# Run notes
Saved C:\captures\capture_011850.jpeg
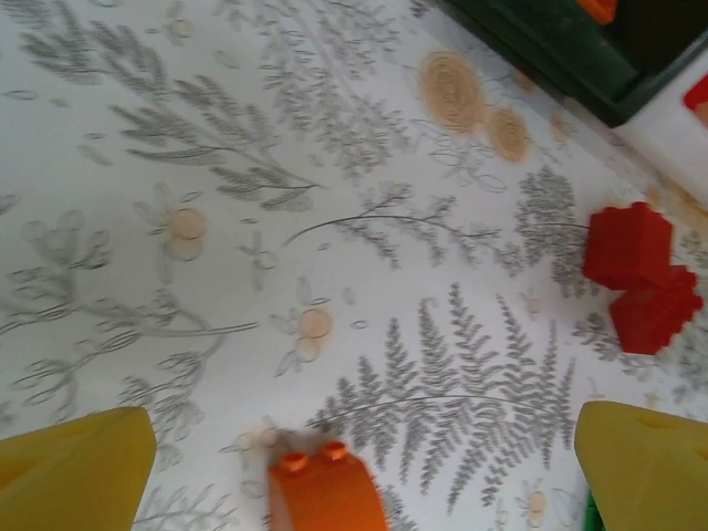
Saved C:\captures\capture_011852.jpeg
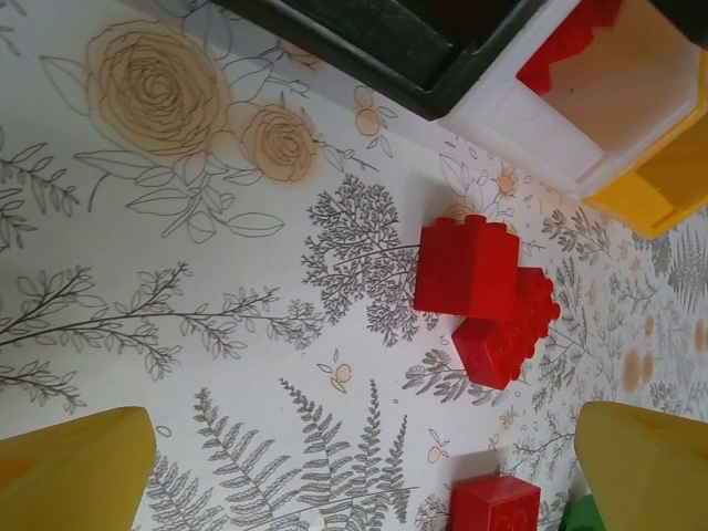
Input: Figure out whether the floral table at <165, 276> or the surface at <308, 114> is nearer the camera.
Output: That's the floral table at <165, 276>.
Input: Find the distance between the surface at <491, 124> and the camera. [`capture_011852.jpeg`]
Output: The depth is 17.2 centimeters.
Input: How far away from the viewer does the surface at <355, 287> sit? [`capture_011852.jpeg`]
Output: Depth: 17.5 centimeters.
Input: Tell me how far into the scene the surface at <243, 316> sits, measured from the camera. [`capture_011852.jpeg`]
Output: 14.4 centimeters from the camera.
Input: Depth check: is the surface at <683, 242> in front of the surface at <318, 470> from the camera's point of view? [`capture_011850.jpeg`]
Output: no
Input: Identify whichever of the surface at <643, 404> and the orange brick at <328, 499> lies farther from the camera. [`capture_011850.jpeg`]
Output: It would be the surface at <643, 404>.
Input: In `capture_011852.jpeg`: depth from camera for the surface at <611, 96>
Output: It's 22.5 centimeters away.
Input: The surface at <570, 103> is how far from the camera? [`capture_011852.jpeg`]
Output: I'd estimate 24.1 centimeters.
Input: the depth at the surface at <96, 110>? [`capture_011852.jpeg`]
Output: Estimated at 11.6 centimeters.
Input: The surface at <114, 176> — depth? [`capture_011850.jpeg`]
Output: It's roughly 13.4 centimeters from the lens.
